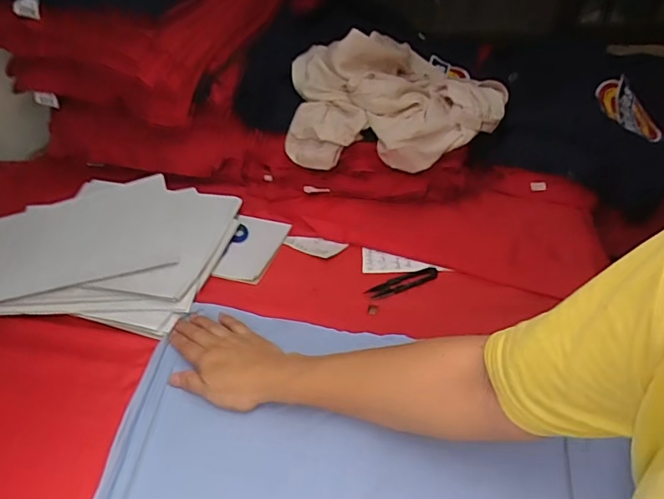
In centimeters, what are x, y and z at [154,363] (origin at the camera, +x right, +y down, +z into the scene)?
(-19.3, 12.4, 54.9)

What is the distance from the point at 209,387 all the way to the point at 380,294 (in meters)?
0.236

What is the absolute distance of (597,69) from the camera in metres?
0.937

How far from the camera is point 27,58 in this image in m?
0.809

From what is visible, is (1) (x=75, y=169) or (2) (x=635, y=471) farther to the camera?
(1) (x=75, y=169)

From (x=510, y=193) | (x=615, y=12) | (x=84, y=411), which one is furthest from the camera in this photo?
(x=615, y=12)

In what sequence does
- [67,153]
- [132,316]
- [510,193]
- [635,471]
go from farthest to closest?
[67,153]
[510,193]
[132,316]
[635,471]

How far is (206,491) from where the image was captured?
0.430 meters

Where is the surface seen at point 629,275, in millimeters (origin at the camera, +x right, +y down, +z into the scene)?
(163, 14, 276)

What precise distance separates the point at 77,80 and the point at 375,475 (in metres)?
0.738

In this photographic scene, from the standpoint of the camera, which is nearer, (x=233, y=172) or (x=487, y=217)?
(x=487, y=217)

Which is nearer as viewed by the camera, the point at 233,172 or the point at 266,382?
the point at 266,382

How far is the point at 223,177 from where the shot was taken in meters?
0.834

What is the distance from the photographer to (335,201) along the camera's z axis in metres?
0.769

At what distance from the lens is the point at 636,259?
0.910ft

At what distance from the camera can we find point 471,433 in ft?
1.335

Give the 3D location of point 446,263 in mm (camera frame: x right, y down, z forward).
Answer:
(152, 18, 668)

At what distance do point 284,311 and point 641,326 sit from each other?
1.332 feet

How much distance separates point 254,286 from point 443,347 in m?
0.295

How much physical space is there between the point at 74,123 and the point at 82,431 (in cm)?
57.4

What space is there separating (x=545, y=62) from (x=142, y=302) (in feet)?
2.671

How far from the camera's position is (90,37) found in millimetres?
711

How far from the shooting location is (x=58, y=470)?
0.495m
